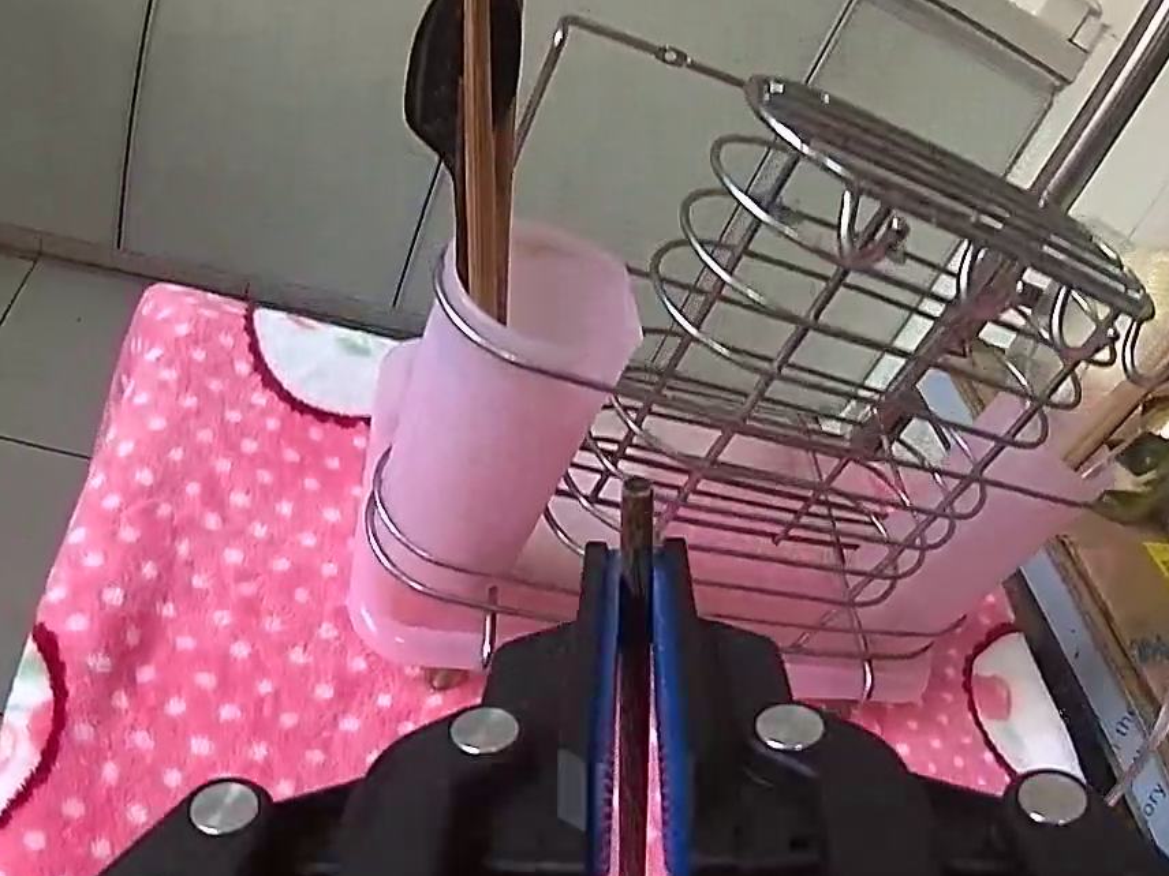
Q1. Which direction, left or right, would you tug the pink dotted cloth at pixel column 193, row 647 to get it nearer the middle of the image? Format: JSON
A1. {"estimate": "right"}

Q2. If the pink dotted cloth at pixel column 193, row 647 must end up exactly halfway across the photo, which way does it travel, left or right? Format: JSON
A2. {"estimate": "right"}

